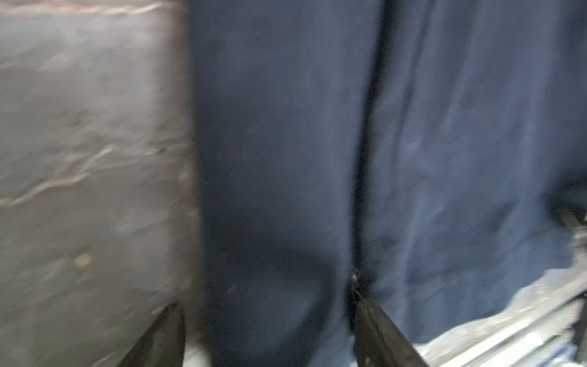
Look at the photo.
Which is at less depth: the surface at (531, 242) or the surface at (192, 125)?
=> surface at (192, 125)
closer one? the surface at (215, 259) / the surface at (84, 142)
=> surface at (84, 142)
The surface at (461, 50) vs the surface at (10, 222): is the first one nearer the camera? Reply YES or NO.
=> NO.
